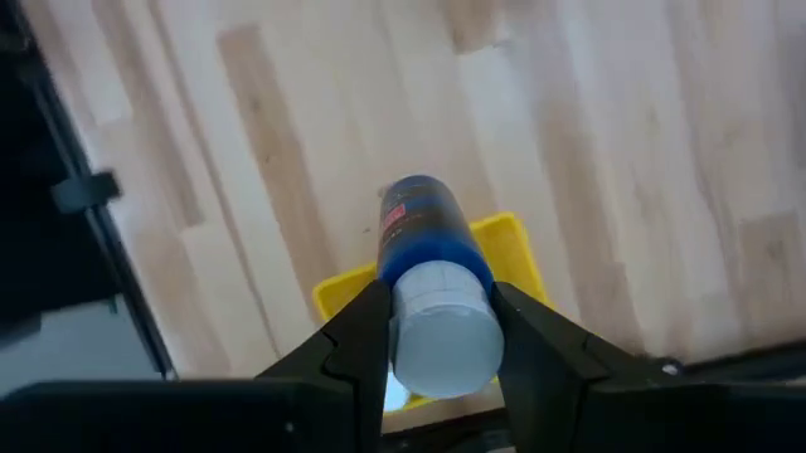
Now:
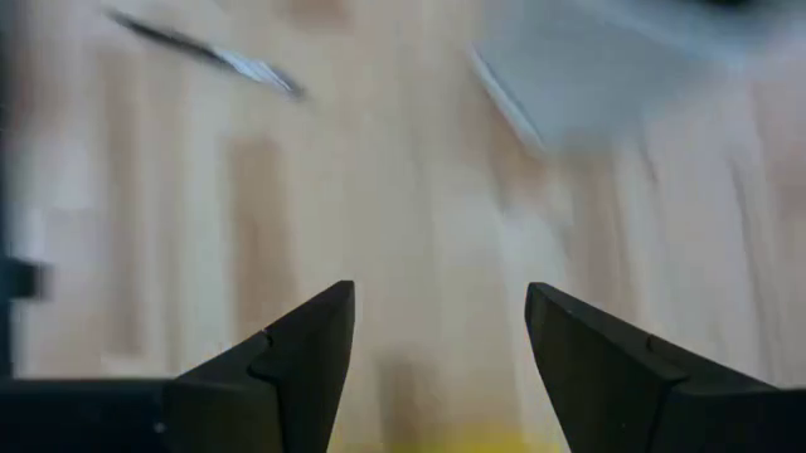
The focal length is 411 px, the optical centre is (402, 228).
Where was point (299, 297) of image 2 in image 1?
[306, 156]
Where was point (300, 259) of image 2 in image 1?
[300, 125]
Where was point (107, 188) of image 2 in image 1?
[135, 98]
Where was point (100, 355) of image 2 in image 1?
[172, 228]
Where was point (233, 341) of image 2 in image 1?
[266, 199]
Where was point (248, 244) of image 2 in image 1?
[257, 122]
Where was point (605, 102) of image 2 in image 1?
out of view
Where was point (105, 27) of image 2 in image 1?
out of view
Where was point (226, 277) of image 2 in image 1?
[247, 151]
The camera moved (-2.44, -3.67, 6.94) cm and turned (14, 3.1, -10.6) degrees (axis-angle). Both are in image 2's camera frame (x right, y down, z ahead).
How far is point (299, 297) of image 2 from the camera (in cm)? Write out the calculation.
Match in image 1: (306, 156)
Lens distortion: small
Corrected for the turn = (306, 156) rotated by (-14, -3.1, 10.6) degrees = (290, 238)
Parallax in y = 238 - 297 = -59 px
Pixels from centre = 238 - 228 = 10 px
Depth = (focal length * move down - pixels from centre * move ahead) / parallax = (411 * (-3.67) - 10 * 6.94) / (-59) = (-1508.37 - 69.4) / (-59) = -1577.77 / (-59) = 26.7 cm
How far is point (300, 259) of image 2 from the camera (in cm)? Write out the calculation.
Match in image 1: (300, 125)
Lens distortion: small
Corrected for the turn = (300, 125) rotated by (-14, -3.1, 10.6) degrees = (291, 208)
Parallax in y = 208 - 259 = -51 px
Pixels from centre = 208 - 228 = -20 px
Depth = (focal length * move down - pixels from centre * move ahead) / parallax = (411 * (-3.67) - (-20) * 6.94) / (-51) = (-1508.37 - (-138.8)) / (-51) = -1369.57 / (-51) = 26.9 cm
